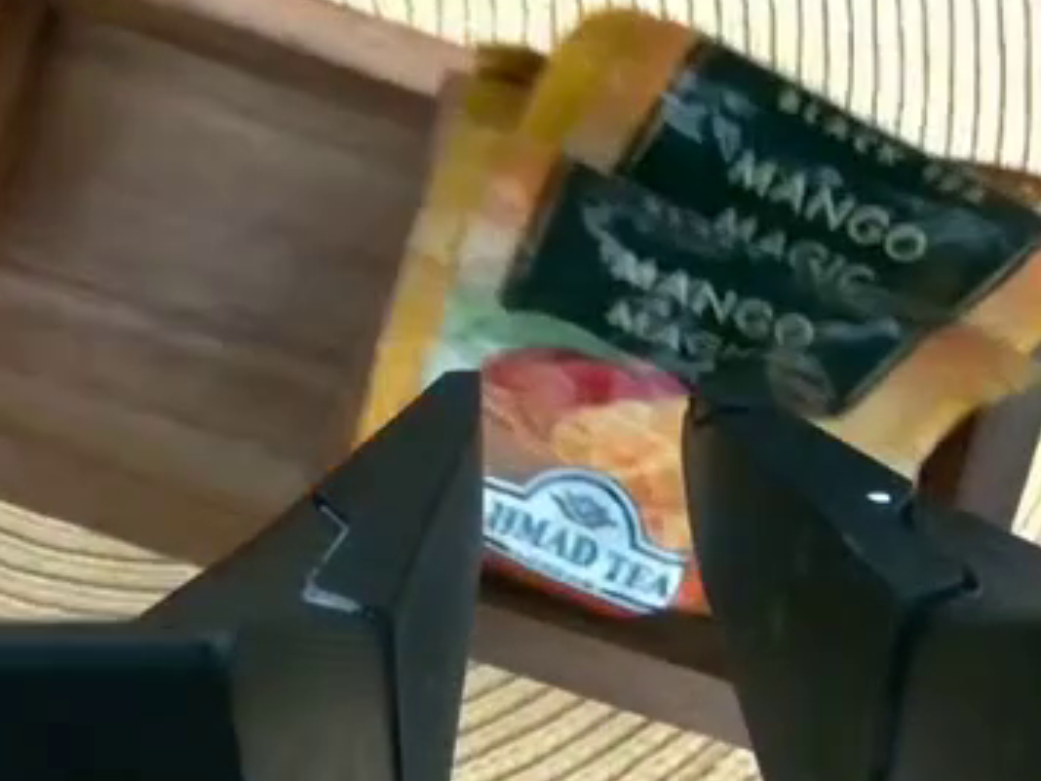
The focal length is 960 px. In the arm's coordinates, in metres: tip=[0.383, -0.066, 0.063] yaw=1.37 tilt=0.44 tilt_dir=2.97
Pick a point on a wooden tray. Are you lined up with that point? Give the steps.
Wooden tray: pixel (135, 179)
Where the gripper would land: (597, 417)
Error right in the image ≈ -0.085 m
Error up in the image ≈ 0.041 m
Image right, in the arm's axes = (cos(yaw), sin(yaw)) = (cos(1.37), sin(1.37)) = (0.199, 0.980)
Image up, in the arm's axes = (-sin(yaw), cos(yaw)) = (-0.980, 0.199)
Move = error right * image right + error up * image up = -0.085 * (0.199, 0.980) + 0.041 * (-0.980, 0.199) = (-0.057, -0.075) m
Target = tip + move = (0.383, -0.066) + (-0.057, -0.075) = (0.326, -0.141) m
Length of the move = sqrt((-0.057)^2 + (-0.075)^2) = 0.094 m
Lined up (within 0.02 m)? 0.094 >= 0.02, so no
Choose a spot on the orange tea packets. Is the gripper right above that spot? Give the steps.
Orange tea packets: pixel (779, 241)
Where the gripper would land: (597, 417)
Error right in the image ≈ 0.018 m
Error up in the image ≈ 0.021 m
Image right, in the arm's axes = (cos(yaw), sin(yaw)) = (cos(1.37), sin(1.37)) = (0.199, 0.980)
Image up, in the arm's axes = (-sin(yaw), cos(yaw)) = (-0.980, 0.199)
Move = error right * image right + error up * image up = 0.018 * (0.199, 0.980) + 0.021 * (-0.980, 0.199) = (-0.017, 0.022) m
Target = tip + move = (0.383, -0.066) + (-0.017, 0.022) = (0.366, -0.044) m
Length of the move = sqrt((-0.017)^2 + 0.022^2) = 0.028 m
Lined up (within 0.02 m)? 0.028 >= 0.02, so no
